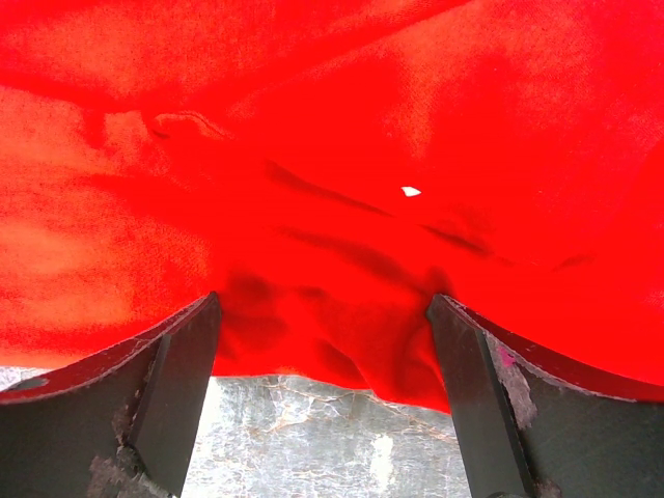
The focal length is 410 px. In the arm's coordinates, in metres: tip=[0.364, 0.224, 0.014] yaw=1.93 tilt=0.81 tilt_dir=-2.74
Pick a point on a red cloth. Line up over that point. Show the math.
Red cloth: pixel (229, 145)
Where the gripper would land: (324, 306)
Gap right in the image ~ -0.031 m
Gap up in the image ~ 0.057 m
Image right, in the arm's axes = (cos(yaw), sin(yaw)) = (cos(1.93), sin(1.93)) = (-0.352, 0.936)
Image up, in the arm's axes = (-sin(yaw), cos(yaw)) = (-0.936, -0.352)
Move = gap right * image right + gap up * image up = -0.031 * (-0.352, 0.936) + 0.057 * (-0.936, -0.352) = (-0.042, -0.049) m
New position = tip + move = (0.364, 0.224) + (-0.042, -0.049) = (0.322, 0.175) m
Distance to move = sqrt((-0.042)**2 + (-0.049)**2) = 0.065 m
Already lined up (within 0.02 m)? 0.065 >= 0.02, so no
